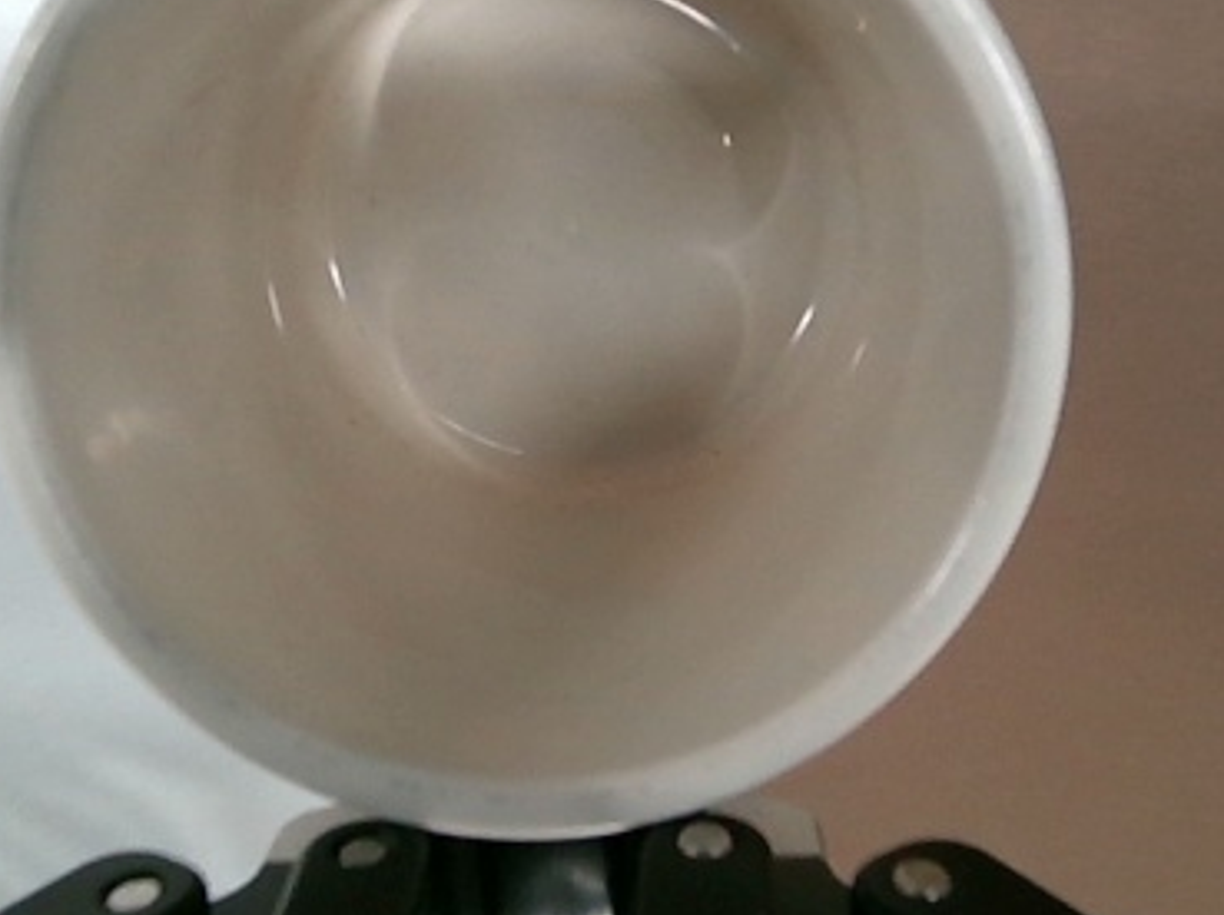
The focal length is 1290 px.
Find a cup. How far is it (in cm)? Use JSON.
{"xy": [522, 256], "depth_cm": 19.8}
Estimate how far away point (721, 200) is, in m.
0.198
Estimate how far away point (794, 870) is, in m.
0.118
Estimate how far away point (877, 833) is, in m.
0.359
